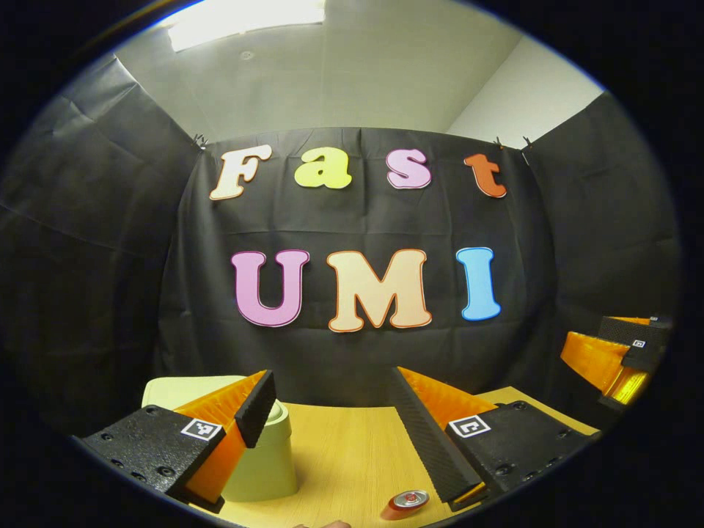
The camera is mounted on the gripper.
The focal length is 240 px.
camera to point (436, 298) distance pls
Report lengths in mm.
It's about 722 millimeters away.

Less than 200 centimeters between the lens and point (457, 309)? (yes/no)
yes

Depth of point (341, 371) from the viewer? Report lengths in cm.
Somewhere near 70.0 centimeters.

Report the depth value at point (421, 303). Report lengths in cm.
I'd estimate 71.9 centimeters.

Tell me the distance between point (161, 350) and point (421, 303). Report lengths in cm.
Roughly 103.4 centimeters in a straight line.

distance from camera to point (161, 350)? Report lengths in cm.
Estimated at 64.9 centimeters.

